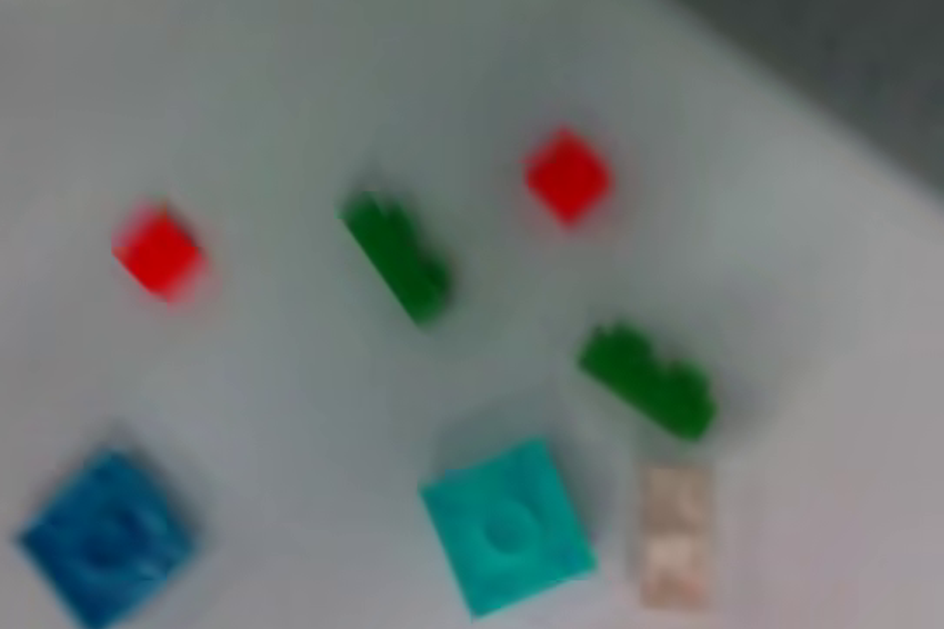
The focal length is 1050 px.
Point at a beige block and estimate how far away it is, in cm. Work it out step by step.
Pixel: (677, 534)
Endpoints: (639, 535), (714, 537)
Size in the image = √((714 - 639)² + (537 - 535)²) = 75 px
Physical size ≈ 1.6 cm
Depth = focal length × physical size / size in the image = 1050 × 1.6 / 75 = 22.4 cm
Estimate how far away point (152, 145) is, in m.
0.275
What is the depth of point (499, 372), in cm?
25.9
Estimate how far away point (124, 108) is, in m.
0.277
